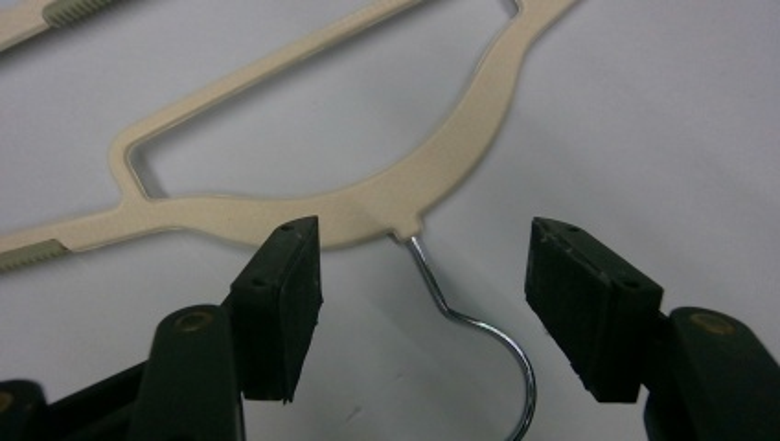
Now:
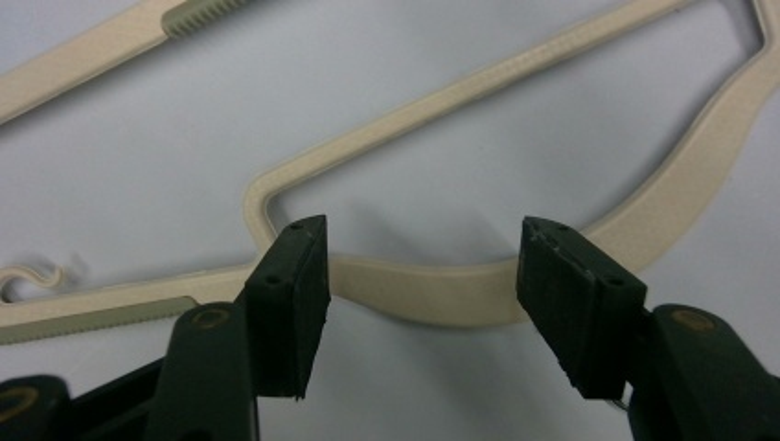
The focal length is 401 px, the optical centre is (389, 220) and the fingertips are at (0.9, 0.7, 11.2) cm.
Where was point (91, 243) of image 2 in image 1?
out of view
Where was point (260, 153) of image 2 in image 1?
[124, 112]
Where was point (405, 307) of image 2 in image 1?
[250, 237]
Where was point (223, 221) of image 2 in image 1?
[89, 172]
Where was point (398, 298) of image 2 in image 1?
[243, 229]
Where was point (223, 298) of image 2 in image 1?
[87, 240]
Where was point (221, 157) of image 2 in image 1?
[90, 118]
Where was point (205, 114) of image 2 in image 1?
[78, 86]
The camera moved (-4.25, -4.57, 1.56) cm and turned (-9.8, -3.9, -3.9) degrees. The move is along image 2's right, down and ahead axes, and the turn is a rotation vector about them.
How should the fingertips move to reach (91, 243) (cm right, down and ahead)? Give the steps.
Same point in image 1: out of view, so can't triangulate
Estimated depth ≈ 12.6 cm
Right of the camera = (x - centre x) × depth / focal length = (91 - 389) × 12.6 / 401 = -9.4 cm
Down from the camera = (y - centre y) × depth / focal length = (243 - 220) × 12.6 / 401 = 0.7 cm
From the fingertips = (right, down, depth) - fingertips = (-9.4, 0.7, 12.6) - (0.9, 0.7, 11.2) = (-10.3, 0.0, 1.4) cm
Is that point where the fingertips would close? no
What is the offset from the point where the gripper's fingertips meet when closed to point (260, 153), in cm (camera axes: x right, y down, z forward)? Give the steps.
Same point in image 1: (124, 112)
Lens distortion: small
Without the rotation = (124, 112) rotated by (9.8, 3.9, 3.9) degrees = (156, 23)
Disparity in y = 23 - 153 = -130 px
Pixels from centre = 23 - 220 = -197 px
Depth = (focal length × move down - pixels from centre × move ahead) / disparity = (401 × (-4.57) - (-197) × 1.56) / (-130) = (-1832.57 - (-307.32)) / (-130) = -1525.25 / (-130) = 11.7 cm
Right of the camera = (x - centre x) × depth / focal length = (260 - 389) × 11.7 / 401 = -3.8 cm
Down from the camera = (y - centre y) × depth / focal length = (153 - 220) × 11.7 / 401 = -2.0 cm
From the fingertips = (right, down, depth) - fingertips = (-3.8, -2.0, 11.7) - (0.9, 0.7, 11.2) = (-4.7, -2.7, 0.5) cm
Is that point where the fingertips would close? no
